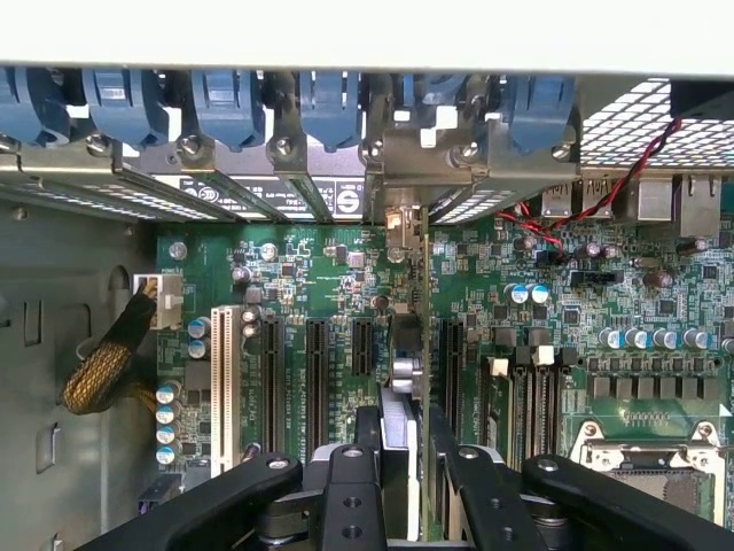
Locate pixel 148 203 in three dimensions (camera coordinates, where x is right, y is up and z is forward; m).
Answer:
(-0.071, 0.025, 0.146)

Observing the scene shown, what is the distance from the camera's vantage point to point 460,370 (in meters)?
0.205

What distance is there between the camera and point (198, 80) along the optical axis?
8.2 centimetres

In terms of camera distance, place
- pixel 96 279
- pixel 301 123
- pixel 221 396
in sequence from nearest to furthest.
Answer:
pixel 301 123
pixel 96 279
pixel 221 396

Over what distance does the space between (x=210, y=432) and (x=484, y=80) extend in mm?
188

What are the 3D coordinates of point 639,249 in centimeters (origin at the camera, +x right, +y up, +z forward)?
(12.9, 1.5, 21.1)

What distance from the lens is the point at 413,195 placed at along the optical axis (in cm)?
11.9

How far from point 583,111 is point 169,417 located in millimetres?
197

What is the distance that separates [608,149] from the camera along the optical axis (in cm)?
15.0

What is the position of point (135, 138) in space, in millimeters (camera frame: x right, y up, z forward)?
(-46, 28, 89)

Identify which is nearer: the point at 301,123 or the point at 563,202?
the point at 301,123

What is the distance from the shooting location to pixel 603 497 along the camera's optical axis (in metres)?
0.087

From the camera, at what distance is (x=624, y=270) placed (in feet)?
0.691

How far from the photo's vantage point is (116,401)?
0.606 feet

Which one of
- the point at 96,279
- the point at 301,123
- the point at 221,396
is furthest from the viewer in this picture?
the point at 221,396

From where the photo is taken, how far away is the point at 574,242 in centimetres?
20.9

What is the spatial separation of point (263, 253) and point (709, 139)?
0.171 m

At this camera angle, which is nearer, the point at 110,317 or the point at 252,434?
the point at 110,317

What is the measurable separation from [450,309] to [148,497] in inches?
6.07

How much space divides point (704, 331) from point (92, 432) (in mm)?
268

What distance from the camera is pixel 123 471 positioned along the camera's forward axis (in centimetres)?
19.2

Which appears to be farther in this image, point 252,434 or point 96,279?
point 252,434
